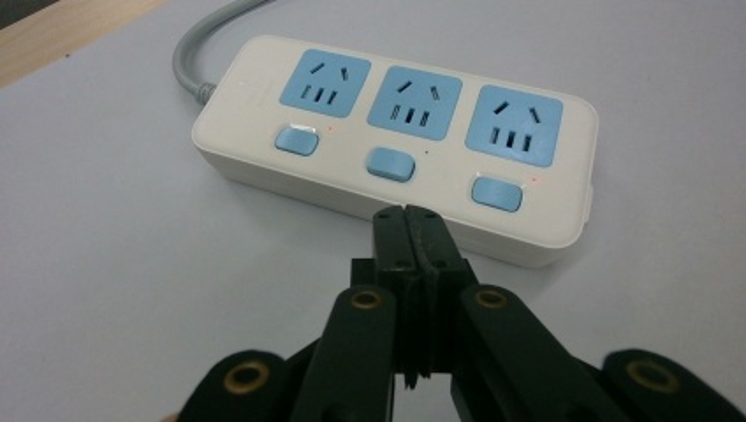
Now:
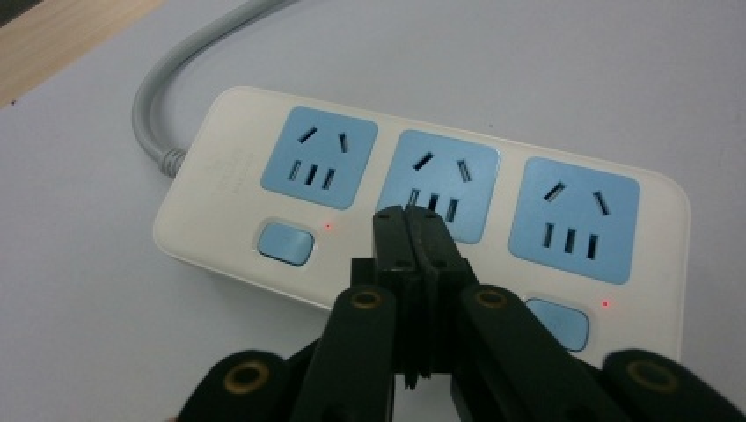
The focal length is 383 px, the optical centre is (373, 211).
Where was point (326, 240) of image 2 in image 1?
[328, 138]
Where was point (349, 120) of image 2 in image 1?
[349, 59]
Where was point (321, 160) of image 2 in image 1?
[326, 85]
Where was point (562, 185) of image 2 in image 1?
[506, 103]
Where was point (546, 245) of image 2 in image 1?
[493, 142]
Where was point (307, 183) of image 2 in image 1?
[315, 100]
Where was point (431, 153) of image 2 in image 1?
[411, 82]
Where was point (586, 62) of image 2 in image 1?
[538, 38]
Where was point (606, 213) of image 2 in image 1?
[537, 122]
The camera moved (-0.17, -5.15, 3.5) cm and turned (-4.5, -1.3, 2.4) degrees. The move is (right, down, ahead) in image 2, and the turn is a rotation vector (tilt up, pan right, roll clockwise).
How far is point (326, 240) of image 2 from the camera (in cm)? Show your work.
Same point in image 1: (328, 138)
Lens distortion: small
With the camera's turn undone = (328, 138) rotated by (4.5, 1.3, -2.4) degrees = (332, 108)
Shift in y = 108 - 240 = -132 px
Pixels from centre = 108 - 211 = -103 px
Depth = (focal length * move down - pixels from centre * move ahead) / shift = (383 * (-5.15) - (-103) * 3.5) / (-132) = (-1972.45 - (-360.5)) / (-132) = -1611.95 / (-132) = 12.2 cm
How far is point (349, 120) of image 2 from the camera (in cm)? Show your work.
Same point in image 1: (349, 59)
Lens distortion: small
With the camera's turn undone = (349, 59) rotated by (4.5, 1.3, -2.4) degrees = (350, 24)
Shift in y = 24 - 120 = -96 px
Pixels from centre = 24 - 211 = -187 px
Depth = (focal length * move down - pixels from centre * move ahead) / shift = (383 * (-5.15) - (-187) * 3.5) / (-96) = (-1972.45 - (-654.5)) / (-96) = -1317.95 / (-96) = 13.7 cm
